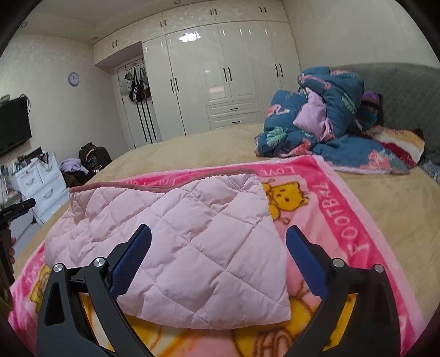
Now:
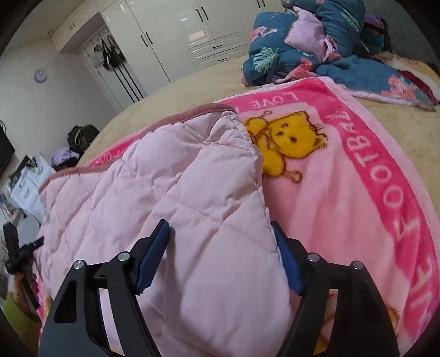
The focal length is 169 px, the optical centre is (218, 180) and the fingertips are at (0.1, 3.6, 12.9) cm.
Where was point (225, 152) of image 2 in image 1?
[254, 196]
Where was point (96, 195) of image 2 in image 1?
[164, 206]
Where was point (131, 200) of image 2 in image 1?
[199, 212]
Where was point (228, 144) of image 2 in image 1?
[254, 193]
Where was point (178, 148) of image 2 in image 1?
[227, 190]
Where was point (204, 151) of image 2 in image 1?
[242, 194]
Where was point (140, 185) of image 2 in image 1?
[202, 205]
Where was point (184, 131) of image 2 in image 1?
[229, 181]
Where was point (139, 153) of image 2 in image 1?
[201, 188]
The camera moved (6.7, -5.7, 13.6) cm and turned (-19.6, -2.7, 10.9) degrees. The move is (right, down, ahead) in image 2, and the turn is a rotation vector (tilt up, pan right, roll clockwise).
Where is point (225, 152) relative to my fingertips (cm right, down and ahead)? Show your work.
Match in image 1: (254, 196)
Lens distortion: small
Without the rotation = (254, 196) rotated by (19.6, 2.7, -10.9) degrees = (261, 129)
Parallax in x = 261 - 225 = 36 px
Pixels from centre = 261 - 218 = 43 px
Depth = (focal length * move right - pixels from centre * move ahead) / parallax = (169 * 6.7 - 43 * 13.6) / 36 = (1132.3 - 584.8) / 36 = 547.5 / 36 = 15.2 cm
Right of the camera = (x - centre x) * depth / focal length = (225 - 218) * 15.2 / 169 = 0.6 cm
Down from the camera = (y - centre y) * depth / focal length = (152 - 180) * 15.2 / 169 = -2.5 cm
Offset = (right, down, depth) - fingertips = (0.6, -2.5, 15.2) - (0.1, 3.6, 12.9) = (0.5, -6.1, 2.3) cm
Is that point where the fingertips would close? no
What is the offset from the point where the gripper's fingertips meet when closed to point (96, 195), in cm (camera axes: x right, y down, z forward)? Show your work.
Match in image 1: (164, 206)
Lens distortion: too large to triangulate
Estimated depth: about 17.4 cm
Right of the camera: about -15.6 cm
Down from the camera: about 1.9 cm
Offset = (right, down, depth) - fingertips = (-15.6, 1.9, 17.4) - (0.1, 3.6, 12.9) = (-15.7, -1.7, 4.5) cm
Is that point where the fingertips would close? no
